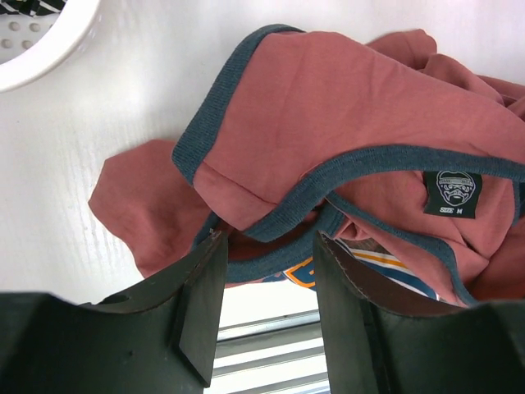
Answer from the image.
The arm's lateral step to align the jaws with the black size label is 11.6 centimetres right.
Along where the gripper points, the separation between its tips and the black size label is 5.1 centimetres.
